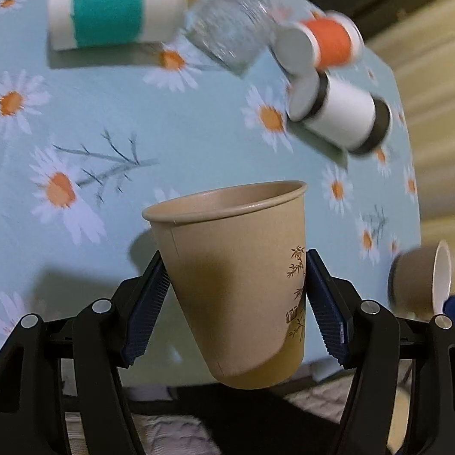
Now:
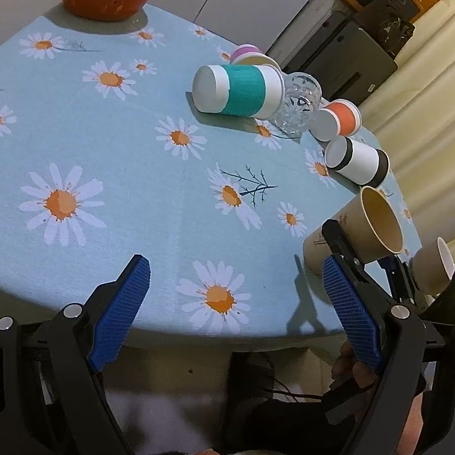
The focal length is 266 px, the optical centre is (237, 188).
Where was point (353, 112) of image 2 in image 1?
[350, 36]
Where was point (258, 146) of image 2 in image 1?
[147, 90]
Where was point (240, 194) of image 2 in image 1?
[78, 184]
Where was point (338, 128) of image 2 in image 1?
[315, 56]
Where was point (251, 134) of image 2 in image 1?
[141, 70]
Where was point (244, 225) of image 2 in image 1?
[73, 238]
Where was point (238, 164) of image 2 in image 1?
[91, 130]
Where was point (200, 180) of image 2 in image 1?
[19, 170]
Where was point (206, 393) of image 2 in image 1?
hidden
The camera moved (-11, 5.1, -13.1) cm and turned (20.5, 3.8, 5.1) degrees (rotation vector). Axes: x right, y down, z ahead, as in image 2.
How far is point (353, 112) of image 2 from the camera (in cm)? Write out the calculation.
In image 1: (350, 36)
Lens distortion: too large to triangulate
Depth by eye ~ 43.4 cm
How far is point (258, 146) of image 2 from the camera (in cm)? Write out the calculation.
In image 1: (147, 90)
Lens distortion: too large to triangulate
Depth by eye ~ 32.2 cm
